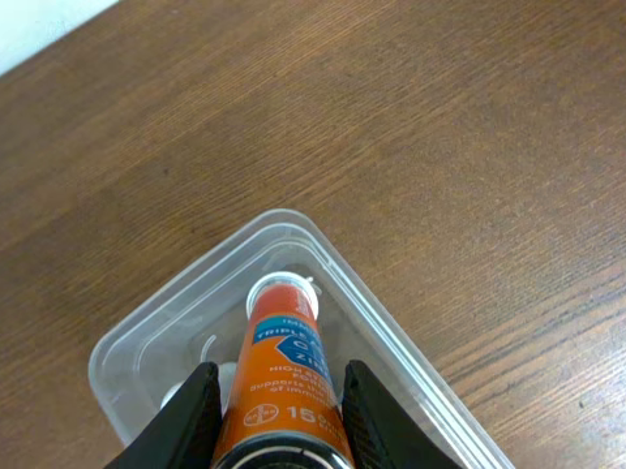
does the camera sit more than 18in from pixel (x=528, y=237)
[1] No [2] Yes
1

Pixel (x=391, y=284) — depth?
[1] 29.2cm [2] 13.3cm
1

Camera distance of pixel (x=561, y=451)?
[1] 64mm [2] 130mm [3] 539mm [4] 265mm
4

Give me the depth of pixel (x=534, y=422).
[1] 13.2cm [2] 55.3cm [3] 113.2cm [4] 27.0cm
4

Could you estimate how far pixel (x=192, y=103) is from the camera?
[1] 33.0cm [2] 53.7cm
1

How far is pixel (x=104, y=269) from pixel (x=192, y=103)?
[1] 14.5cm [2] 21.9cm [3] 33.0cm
1

